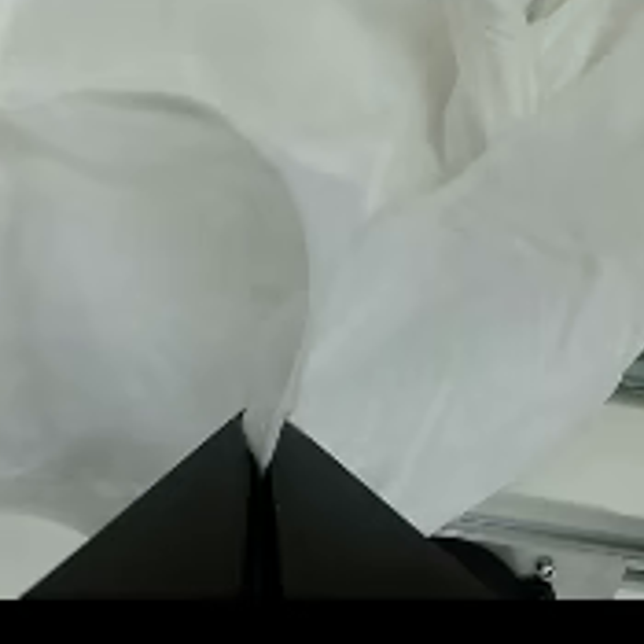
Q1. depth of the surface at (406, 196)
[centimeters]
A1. approximately 34.4 centimeters

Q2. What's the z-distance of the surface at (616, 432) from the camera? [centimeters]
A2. approximately 42.8 centimeters

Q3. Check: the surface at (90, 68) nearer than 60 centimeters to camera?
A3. yes

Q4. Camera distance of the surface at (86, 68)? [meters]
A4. approximately 0.314 meters

